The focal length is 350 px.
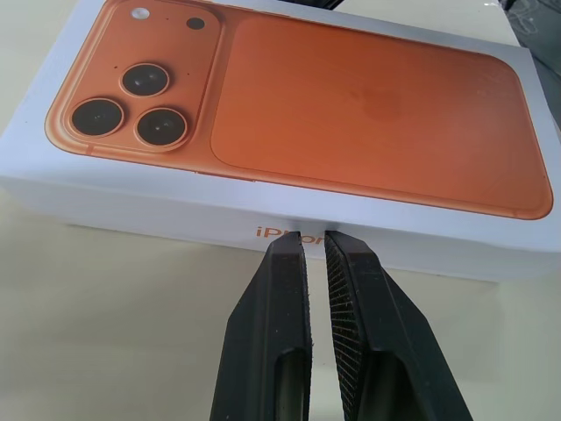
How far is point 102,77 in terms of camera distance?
4.19 inches

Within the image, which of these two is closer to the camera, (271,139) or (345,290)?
(345,290)

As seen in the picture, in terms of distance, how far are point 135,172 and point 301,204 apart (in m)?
0.05

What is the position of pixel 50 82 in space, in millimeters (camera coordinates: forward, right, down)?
(104, -70, -40)

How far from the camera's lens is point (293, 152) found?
101 mm

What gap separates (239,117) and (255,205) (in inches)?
1.18

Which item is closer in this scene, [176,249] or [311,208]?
[311,208]

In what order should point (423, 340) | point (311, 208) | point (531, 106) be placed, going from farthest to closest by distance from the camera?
point (531, 106)
point (311, 208)
point (423, 340)

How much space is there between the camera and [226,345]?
2.38 inches

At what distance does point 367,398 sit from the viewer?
6.2cm

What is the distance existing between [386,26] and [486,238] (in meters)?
0.09

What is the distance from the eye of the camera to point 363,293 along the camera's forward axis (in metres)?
0.07

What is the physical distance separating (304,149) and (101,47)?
74mm

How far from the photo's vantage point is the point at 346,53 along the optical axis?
0.12m

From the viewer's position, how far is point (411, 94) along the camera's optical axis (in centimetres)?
11.6

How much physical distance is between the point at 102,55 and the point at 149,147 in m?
0.04

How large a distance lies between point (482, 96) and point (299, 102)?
66mm

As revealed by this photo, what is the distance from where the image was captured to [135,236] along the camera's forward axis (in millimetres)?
128

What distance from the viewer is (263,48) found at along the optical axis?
11.8 centimetres

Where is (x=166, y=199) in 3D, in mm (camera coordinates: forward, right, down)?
(93, -31, -3)

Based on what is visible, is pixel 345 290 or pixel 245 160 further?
pixel 245 160

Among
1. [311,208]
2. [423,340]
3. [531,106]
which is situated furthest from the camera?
[531,106]

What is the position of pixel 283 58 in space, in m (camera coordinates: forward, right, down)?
(0.117, 0.001, -0.052)
